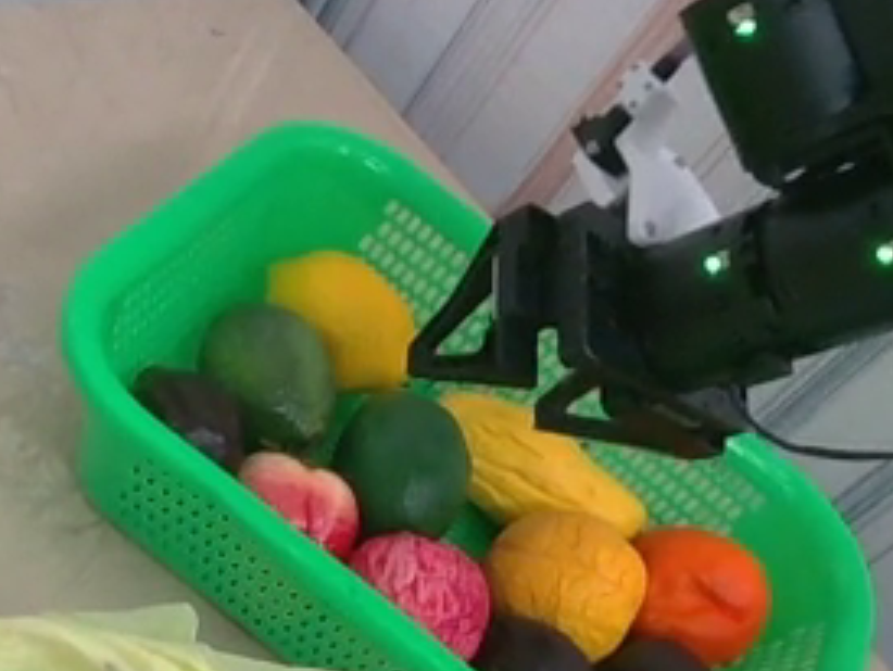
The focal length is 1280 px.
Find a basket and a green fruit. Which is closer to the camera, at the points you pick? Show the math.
Basket: at (304, 184), depth ≈ 64.6 cm
Green fruit: at (399, 457), depth ≈ 58.0 cm
Compare the depths: 58.0 < 64.6
Closer: green fruit
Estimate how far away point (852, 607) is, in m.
0.601
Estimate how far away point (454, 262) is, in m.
0.658
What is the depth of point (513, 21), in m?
0.863
